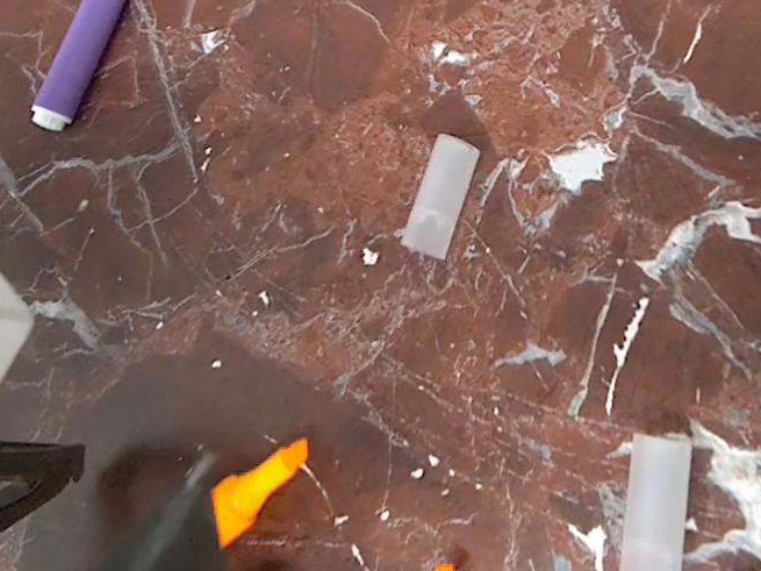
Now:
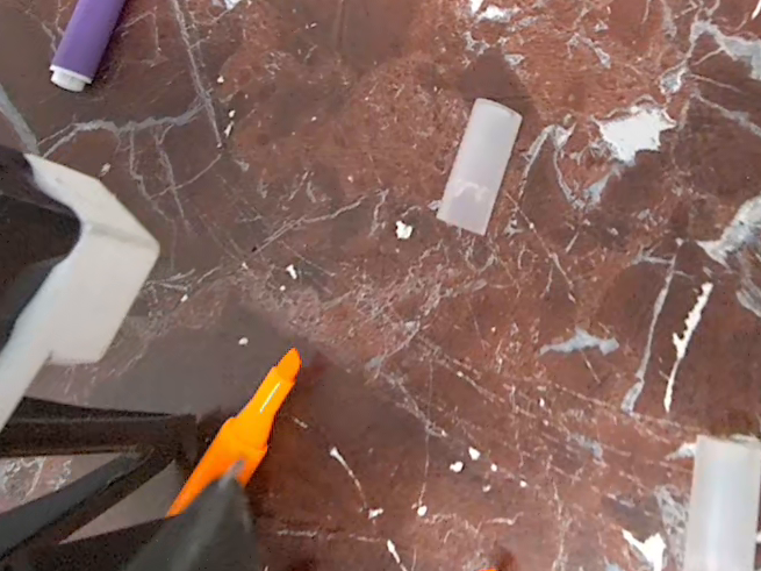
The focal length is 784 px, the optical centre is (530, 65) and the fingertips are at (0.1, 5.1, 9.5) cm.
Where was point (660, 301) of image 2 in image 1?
[602, 316]
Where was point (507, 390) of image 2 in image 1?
[464, 400]
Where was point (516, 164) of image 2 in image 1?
[474, 195]
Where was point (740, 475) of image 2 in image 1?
[672, 468]
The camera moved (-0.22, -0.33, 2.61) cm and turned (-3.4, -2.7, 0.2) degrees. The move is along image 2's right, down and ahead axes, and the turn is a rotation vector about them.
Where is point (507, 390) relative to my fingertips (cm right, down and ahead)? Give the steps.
Match in image 1: (464, 400)
Lens distortion: small
Corrected for the turn = (464, 400) rotated by (3.4, 2.7, -0.2) degrees = (503, 346)
Parallax in y = 346 - 390 = -44 px
Pixels from centre = 346 - 65 = 281 px
Depth = (focal length * move down - pixels from centre * move ahead) / parallax = (784 * (-0.33) - 281 * 2.61) / (-44) = (-258.72 - 733.41) / (-44) = -992.13 / (-44) = 22.5 cm
Right of the camera ~ -0.7 cm
Down from the camera ~ 8.7 cm
Offset = (right, down, depth) - fingertips = (-0.7, 8.7, 22.5) - (0.1, 5.1, 9.5) = (-0.8, 3.6, 13.0) cm
Between the fingers? no
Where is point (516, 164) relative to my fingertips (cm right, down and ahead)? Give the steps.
Match in image 1: (474, 195)
Lens distortion: small, but non-square pixels can throw off triangulation
Depth by eye ~ 23.8 cm
Right of the camera ~ -0.4 cm
Down from the camera ~ 2.8 cm
Offset = (right, down, depth) - fingertips = (-0.4, 2.8, 23.8) - (0.1, 5.1, 9.5) = (-0.5, -2.3, 14.3) cm
Between the fingers? no
